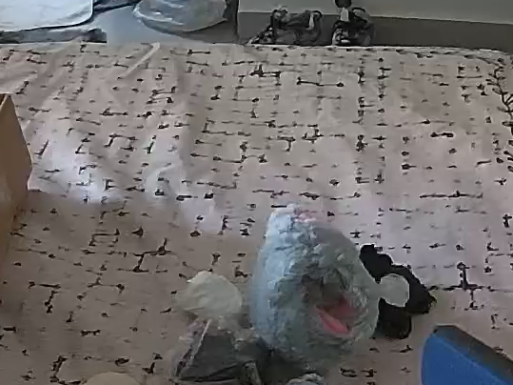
[request] Which side of the blue plush at pixel x=311, y=275 would I tap, left or right as seen in the image, to move it closer to the small black plush at pixel x=396, y=322?
[1] left [2] right
[reply] 1
[request] Suppose the blue plush at pixel x=311, y=275 is to be moved into the small black plush at pixel x=396, y=322's column of the photo. Is the needed shift toward the right?
[1] yes [2] no
[reply] 1
